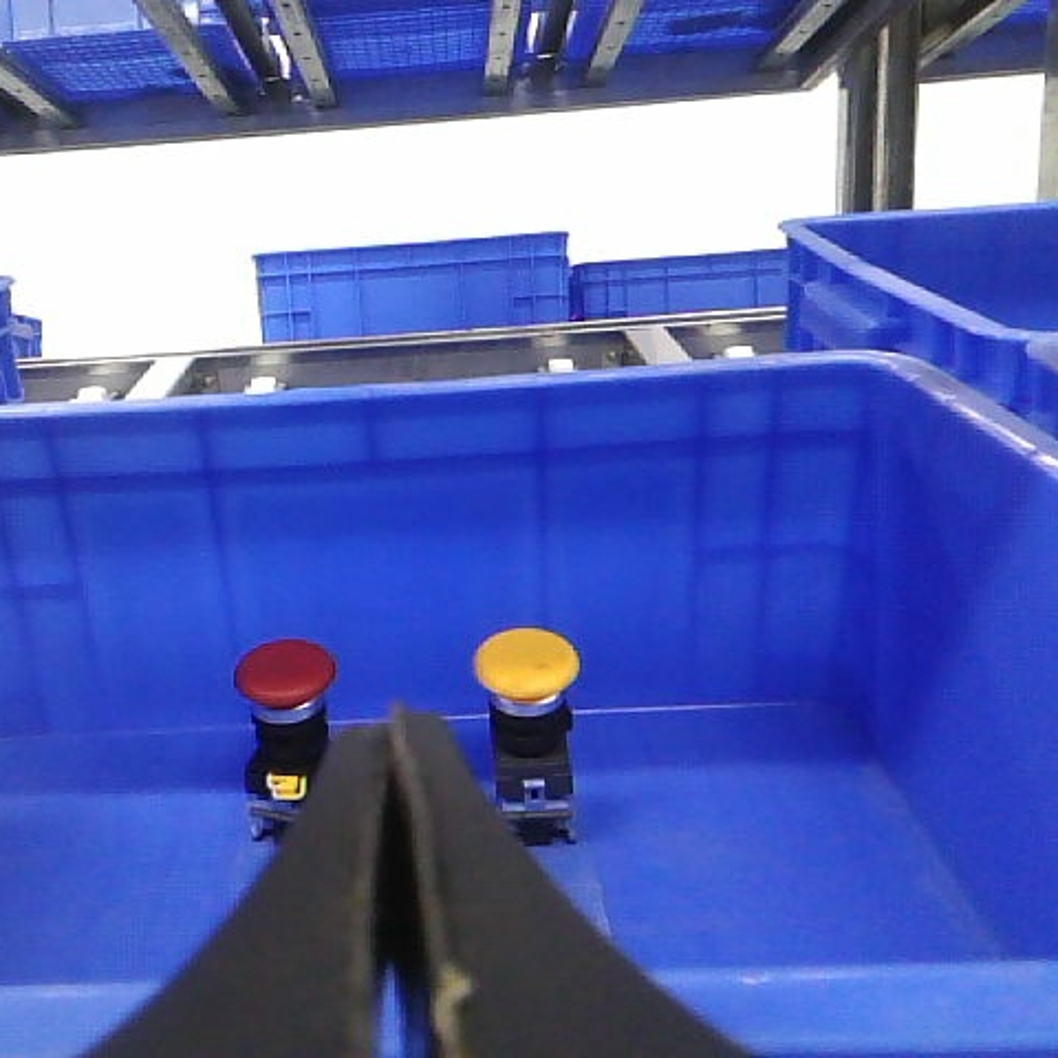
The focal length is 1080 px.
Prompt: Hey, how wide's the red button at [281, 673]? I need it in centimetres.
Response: 3.7 centimetres.

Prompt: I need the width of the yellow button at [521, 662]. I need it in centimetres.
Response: 3.7 centimetres.

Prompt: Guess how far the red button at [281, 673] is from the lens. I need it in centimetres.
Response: 39.7 centimetres.

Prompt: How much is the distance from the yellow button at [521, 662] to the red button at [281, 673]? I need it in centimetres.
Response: 8.8 centimetres.

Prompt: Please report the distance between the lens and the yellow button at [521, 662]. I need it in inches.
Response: 15.3 inches.

